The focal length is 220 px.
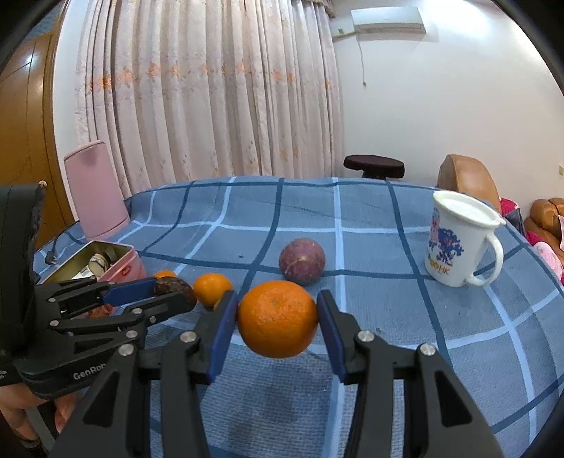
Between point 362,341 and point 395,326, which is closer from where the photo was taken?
point 362,341

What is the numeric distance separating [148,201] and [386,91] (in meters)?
2.489

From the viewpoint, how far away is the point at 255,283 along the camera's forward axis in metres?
0.242

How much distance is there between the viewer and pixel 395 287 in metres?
0.214

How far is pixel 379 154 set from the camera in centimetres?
213.3

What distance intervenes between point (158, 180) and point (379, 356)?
1262mm

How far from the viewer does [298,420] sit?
0.110m

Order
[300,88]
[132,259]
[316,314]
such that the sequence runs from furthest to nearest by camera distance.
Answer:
[300,88] → [132,259] → [316,314]

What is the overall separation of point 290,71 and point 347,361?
6.692 ft

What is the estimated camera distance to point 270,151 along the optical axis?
1561mm

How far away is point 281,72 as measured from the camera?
1356mm

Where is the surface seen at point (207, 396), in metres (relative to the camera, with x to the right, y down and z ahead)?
(-0.053, 0.121, 0.130)

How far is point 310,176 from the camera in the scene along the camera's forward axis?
2.070 metres

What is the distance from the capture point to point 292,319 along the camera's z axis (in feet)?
0.339

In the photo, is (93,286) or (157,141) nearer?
(93,286)

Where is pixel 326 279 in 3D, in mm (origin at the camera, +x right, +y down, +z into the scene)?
(58, 43, 238)

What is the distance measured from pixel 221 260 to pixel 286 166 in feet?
5.303

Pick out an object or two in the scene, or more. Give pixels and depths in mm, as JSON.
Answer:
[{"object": "mug", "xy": [458, 243], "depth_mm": 172}, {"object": "checked table", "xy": [418, 317], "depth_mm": 173}]
